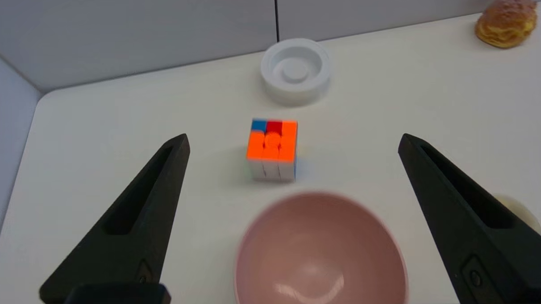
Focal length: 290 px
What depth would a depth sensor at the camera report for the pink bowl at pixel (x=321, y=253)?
12.3 inches

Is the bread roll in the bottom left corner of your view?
No, the bread roll is in the top right corner.

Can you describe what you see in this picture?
Between two dark gripper fingers, a white surface holds a pink bowl, a colourful puzzle cube and a round white object, with what looks like a bread roll in the far right corner and part of a pale round item at the right edge.

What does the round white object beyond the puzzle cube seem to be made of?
It seems to be made of smooth white plastic or ceramic.

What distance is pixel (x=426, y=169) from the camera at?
4.0 inches

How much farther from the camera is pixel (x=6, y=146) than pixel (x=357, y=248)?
4.2 inches

